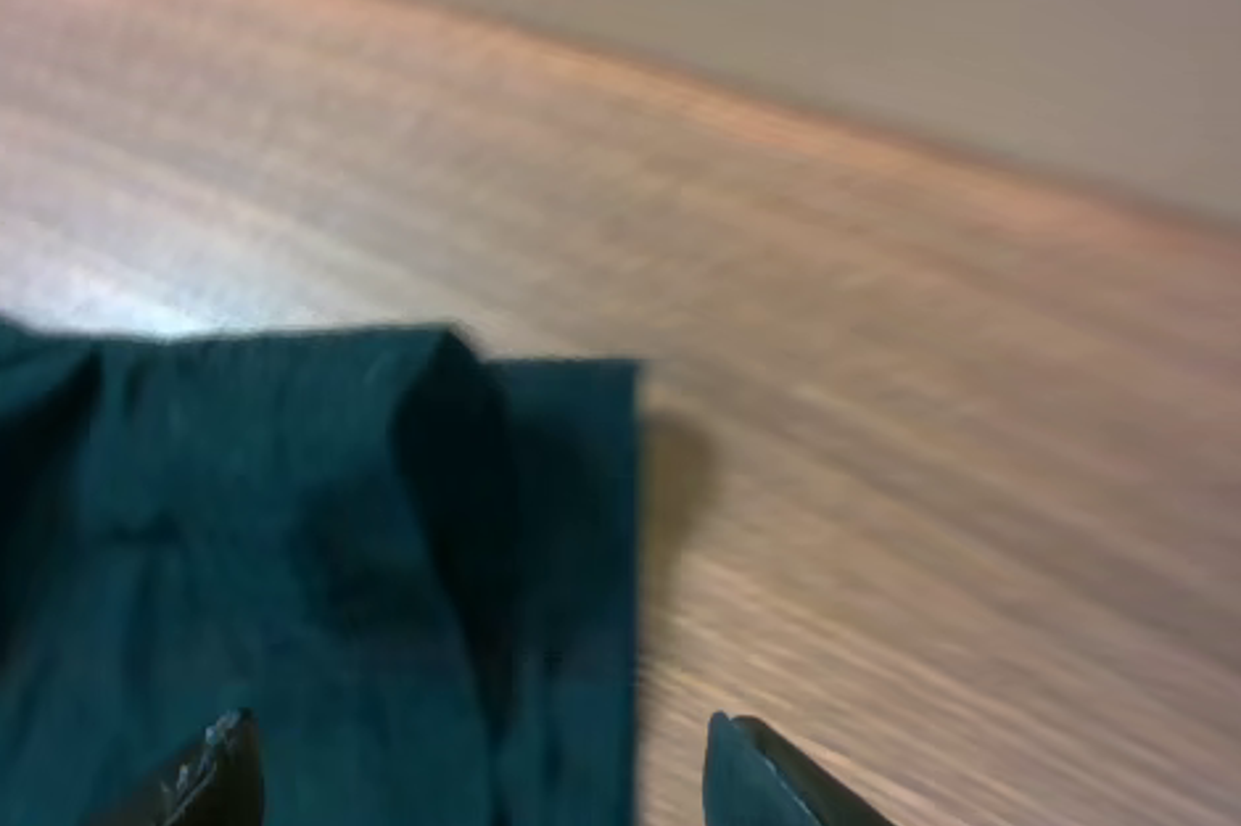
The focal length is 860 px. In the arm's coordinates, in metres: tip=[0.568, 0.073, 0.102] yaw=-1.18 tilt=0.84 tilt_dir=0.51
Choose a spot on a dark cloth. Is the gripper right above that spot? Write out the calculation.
Dark cloth: pixel (40, 544)
Going straight down, the gripper lands at: (566, 782)
Error right in the image ~ -0.142 m
Error up in the image ~ 0.059 m
Image right, in the arm's axes = (cos(yaw), sin(yaw)) = (cos(-1.18), sin(-1.18)) = (0.381, -0.925)
Image up, in the arm's axes = (-sin(yaw), cos(yaw)) = (0.925, 0.381)
Move = error right * image right + error up * image up = -0.142 * (0.381, -0.925) + 0.059 * (0.925, 0.381) = (0.000, 0.154) m
New position = tip + move = (0.568, 0.073) + (0.000, 0.154) = (0.568, 0.227) m
Length of the move = sqrt(0.000**2 + 0.154**2) = 0.154 m
Lined up (within 0.02 m)? 0.154 >= 0.02, so no
